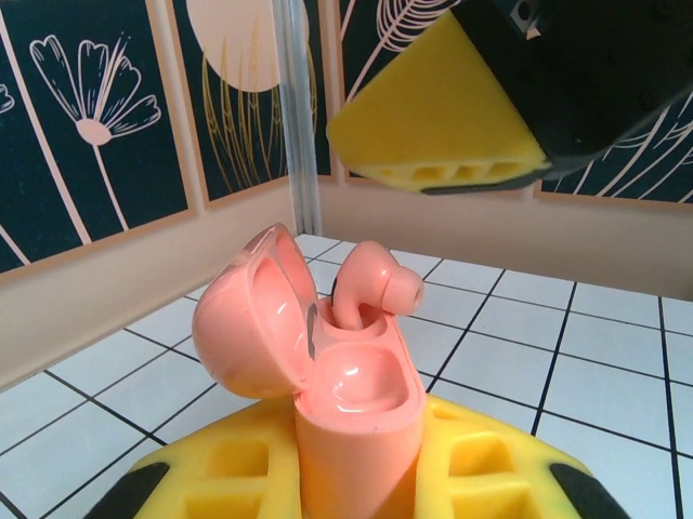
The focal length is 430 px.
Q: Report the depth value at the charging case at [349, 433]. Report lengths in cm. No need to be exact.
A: 6 centimeters
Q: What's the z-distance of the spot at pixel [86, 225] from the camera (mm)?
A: 549 millimeters
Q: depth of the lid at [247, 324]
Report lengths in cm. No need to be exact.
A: 6 centimeters
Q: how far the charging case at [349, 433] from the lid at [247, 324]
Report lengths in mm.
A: 21 millimeters
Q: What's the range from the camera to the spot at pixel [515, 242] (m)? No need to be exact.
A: 0.71 meters
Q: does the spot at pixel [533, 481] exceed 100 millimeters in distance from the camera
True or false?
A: False
